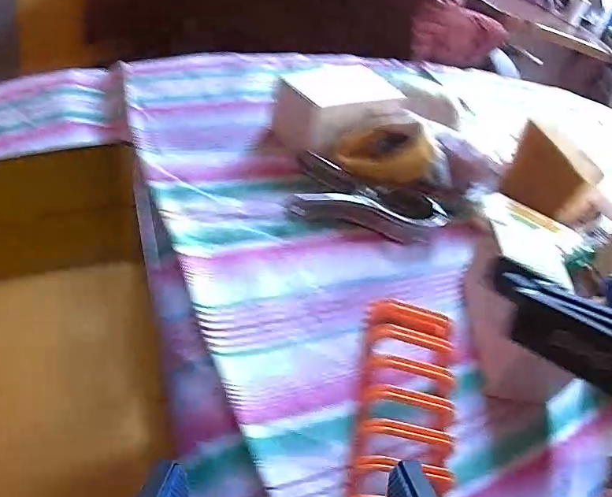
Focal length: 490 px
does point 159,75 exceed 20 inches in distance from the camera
No.
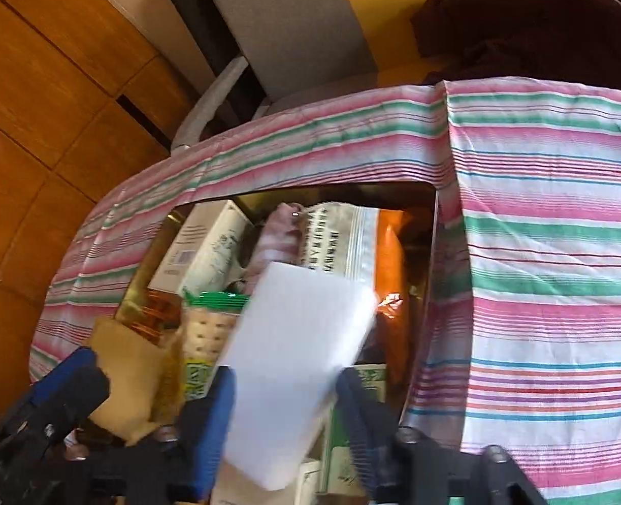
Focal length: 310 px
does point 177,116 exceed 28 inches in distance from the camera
Yes.
